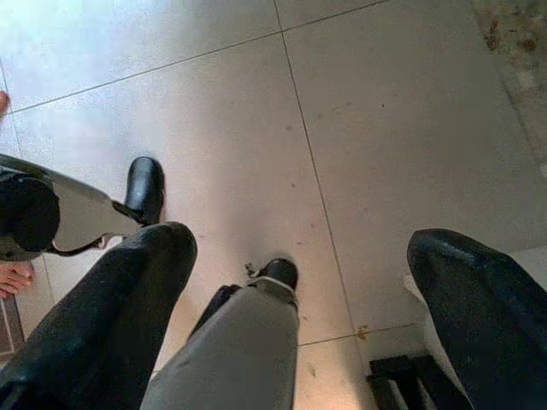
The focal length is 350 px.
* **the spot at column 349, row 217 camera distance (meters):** 0.593
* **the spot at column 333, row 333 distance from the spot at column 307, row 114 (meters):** 0.388
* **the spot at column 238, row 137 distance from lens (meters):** 0.612
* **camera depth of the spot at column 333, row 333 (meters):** 0.611
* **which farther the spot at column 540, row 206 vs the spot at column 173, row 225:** spot at column 540, row 206
